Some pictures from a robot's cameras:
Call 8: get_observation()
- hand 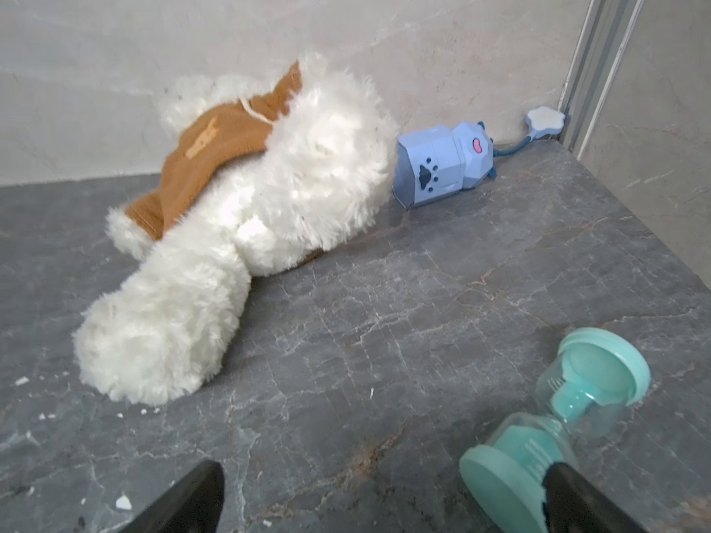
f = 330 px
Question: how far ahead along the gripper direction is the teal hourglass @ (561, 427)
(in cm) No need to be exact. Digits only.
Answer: 4

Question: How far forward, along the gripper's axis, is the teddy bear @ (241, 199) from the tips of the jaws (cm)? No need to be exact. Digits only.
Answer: 15

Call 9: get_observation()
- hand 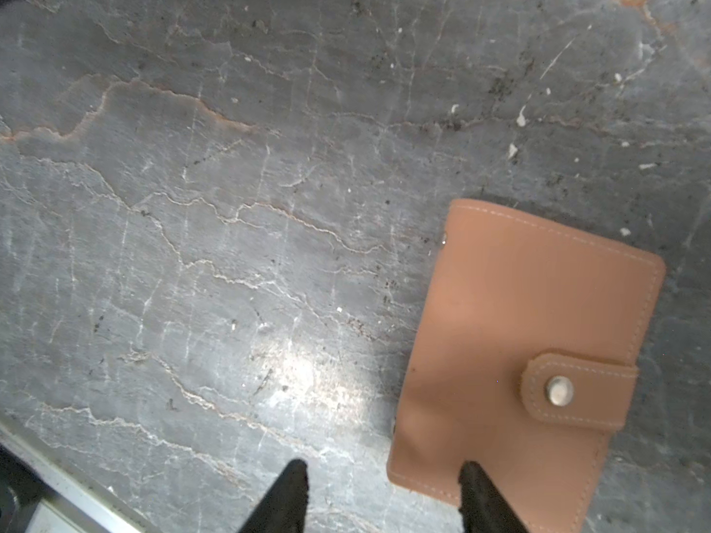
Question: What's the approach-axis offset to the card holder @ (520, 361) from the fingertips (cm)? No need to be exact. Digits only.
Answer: 3

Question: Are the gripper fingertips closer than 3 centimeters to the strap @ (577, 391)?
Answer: No.

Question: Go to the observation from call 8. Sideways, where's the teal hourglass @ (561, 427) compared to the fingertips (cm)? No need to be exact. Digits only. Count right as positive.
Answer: 8

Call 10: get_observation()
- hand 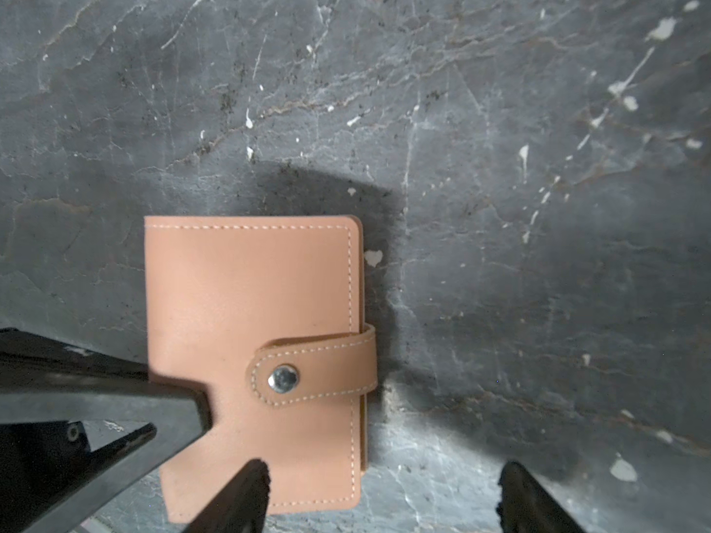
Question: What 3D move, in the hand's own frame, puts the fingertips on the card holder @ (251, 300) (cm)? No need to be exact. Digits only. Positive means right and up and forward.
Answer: -4, 3, 4

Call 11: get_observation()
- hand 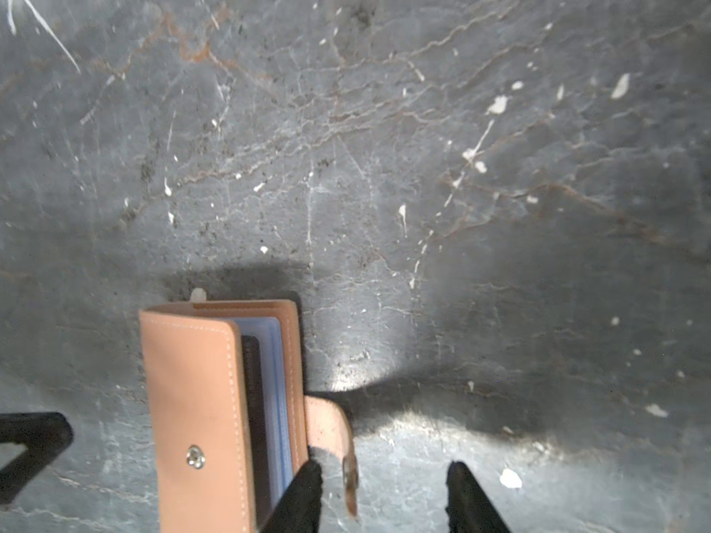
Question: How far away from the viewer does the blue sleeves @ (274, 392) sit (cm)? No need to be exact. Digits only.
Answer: 13

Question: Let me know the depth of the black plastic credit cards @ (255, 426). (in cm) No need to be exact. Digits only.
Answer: 12

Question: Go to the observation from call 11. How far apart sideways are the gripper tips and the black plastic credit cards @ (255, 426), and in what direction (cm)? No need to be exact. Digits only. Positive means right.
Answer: -5

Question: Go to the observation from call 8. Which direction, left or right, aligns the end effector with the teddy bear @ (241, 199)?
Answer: left

